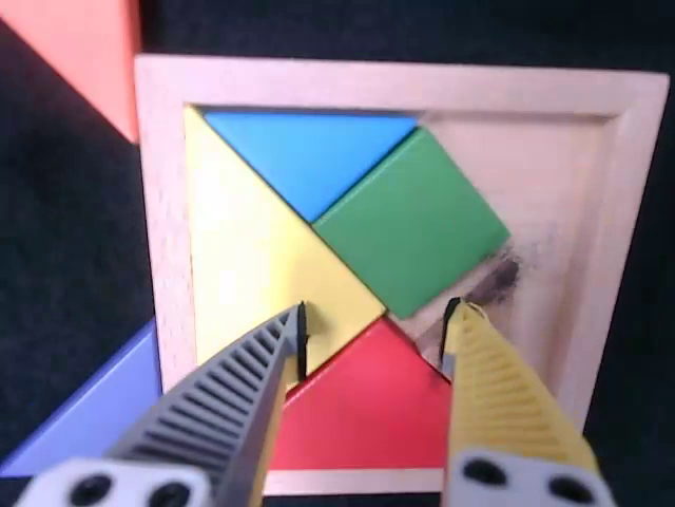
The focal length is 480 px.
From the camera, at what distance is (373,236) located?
11.7 cm

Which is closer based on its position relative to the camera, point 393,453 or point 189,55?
point 189,55

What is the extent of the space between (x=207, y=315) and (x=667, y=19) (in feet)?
0.433

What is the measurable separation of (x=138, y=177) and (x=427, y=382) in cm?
9.4

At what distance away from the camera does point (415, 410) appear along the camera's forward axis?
138mm

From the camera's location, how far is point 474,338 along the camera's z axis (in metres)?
0.110

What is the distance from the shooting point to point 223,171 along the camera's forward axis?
0.368 ft

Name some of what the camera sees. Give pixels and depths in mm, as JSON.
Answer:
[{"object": "blue triangle", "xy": [311, 148], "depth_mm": 111}, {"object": "green square", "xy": [411, 222], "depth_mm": 117}, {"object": "yellow triangle", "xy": [248, 255], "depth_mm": 120}, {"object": "tray", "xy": [618, 265], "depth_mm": 126}, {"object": "red triangle", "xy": [369, 406], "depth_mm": 137}]

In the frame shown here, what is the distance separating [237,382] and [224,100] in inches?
2.37

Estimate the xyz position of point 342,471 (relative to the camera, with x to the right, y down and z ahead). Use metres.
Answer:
(0.005, 0.067, 0.145)

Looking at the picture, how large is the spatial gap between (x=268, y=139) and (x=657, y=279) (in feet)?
0.368

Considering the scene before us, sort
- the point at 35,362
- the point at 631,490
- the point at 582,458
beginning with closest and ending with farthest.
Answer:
the point at 582,458, the point at 35,362, the point at 631,490

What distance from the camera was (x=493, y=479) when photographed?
0.074m

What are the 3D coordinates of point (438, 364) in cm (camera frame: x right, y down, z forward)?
(3.1, 3.2, 13.2)

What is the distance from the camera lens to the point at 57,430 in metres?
0.135

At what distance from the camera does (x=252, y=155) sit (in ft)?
0.366

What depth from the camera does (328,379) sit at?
133mm

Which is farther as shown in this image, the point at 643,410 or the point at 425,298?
the point at 643,410
